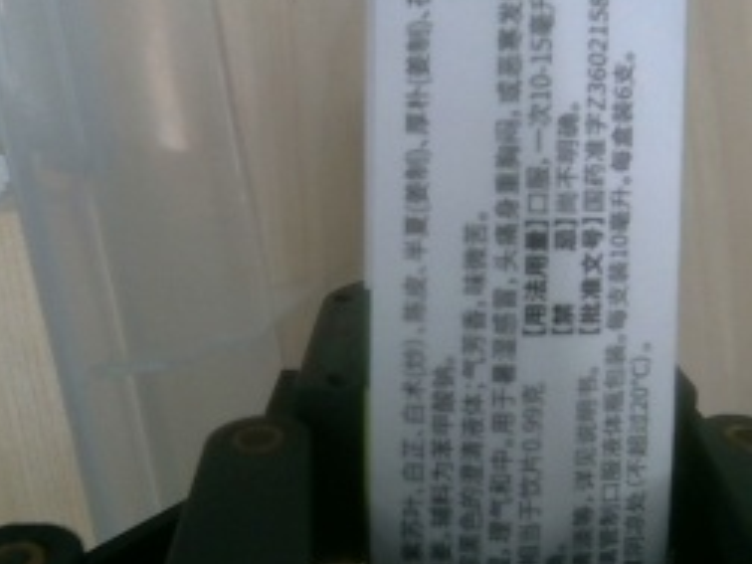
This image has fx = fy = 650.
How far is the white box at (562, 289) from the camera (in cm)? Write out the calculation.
True size ≈ 3.1 cm
Opposite edges: (368, 287), (675, 291)
Apparent size = √((675 − 368)² + (291 − 287)²) = 307 px
Depth = focal length × true size / apparent size = 650 × 3.1 / 307 = 6.6 cm
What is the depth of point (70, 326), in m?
0.180
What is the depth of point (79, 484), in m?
0.186
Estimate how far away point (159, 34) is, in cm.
17.3
